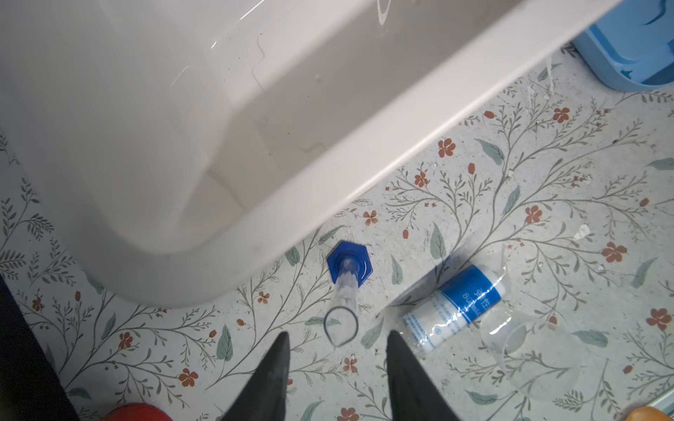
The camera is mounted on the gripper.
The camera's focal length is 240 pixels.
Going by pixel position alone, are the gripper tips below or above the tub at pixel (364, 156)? below
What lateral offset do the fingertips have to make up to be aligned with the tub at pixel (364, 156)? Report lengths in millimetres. right 7 mm
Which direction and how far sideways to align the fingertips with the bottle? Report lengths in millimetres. right 97 mm
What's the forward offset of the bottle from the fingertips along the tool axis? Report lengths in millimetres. around 76 mm
